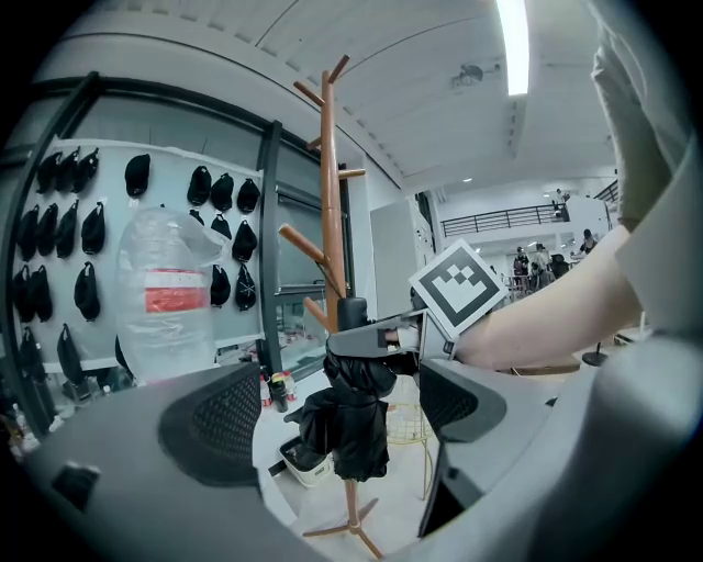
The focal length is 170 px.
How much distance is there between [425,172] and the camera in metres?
2.356

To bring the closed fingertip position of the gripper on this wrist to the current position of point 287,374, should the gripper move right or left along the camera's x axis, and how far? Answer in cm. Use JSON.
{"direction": "left", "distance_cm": 40.1}

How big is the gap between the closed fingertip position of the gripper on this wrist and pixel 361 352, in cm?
6.2

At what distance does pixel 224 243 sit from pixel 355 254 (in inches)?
55.73

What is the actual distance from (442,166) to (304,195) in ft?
7.833

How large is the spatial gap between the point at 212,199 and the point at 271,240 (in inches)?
18.80

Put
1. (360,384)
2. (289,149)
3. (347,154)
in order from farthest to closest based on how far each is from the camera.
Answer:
1. (347,154)
2. (289,149)
3. (360,384)

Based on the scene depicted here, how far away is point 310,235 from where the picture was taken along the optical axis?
4.620 ft

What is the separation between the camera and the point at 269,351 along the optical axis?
0.971m

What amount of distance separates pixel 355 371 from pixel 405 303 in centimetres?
133.5

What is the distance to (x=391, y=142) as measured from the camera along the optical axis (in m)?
1.739

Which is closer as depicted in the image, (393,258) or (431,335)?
(431,335)

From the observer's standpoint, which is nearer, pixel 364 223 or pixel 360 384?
pixel 360 384

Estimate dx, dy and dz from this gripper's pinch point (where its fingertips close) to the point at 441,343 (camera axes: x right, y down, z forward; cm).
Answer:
(7.1, 0.0, 1.8)

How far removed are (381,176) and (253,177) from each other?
1.667 meters

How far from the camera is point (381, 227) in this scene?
5.062 feet

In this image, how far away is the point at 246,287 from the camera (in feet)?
3.040

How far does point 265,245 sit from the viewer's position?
1.000m

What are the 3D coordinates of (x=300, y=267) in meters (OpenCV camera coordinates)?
(-0.401, -0.111, 1.307)

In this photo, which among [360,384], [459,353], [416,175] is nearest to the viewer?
[459,353]

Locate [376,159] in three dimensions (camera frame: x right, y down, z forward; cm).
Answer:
(33.8, -156.4, 183.7)

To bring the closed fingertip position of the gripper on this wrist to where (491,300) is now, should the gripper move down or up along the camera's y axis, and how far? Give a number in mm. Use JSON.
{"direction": "up", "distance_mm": 37}

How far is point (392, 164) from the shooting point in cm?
215.7

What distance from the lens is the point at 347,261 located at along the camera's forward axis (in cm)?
172.5

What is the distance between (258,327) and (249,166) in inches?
49.58

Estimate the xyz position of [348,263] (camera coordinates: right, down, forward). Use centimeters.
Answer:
(-1.2, -18.0, 173.3)
